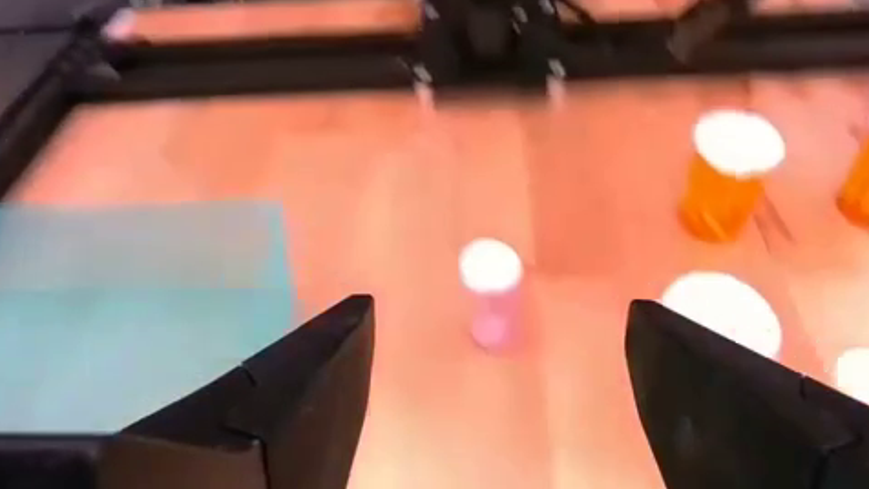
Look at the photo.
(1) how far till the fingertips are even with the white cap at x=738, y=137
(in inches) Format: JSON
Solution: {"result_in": 9.1}
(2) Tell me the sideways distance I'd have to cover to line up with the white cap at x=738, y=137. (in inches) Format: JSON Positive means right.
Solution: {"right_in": 6.0}
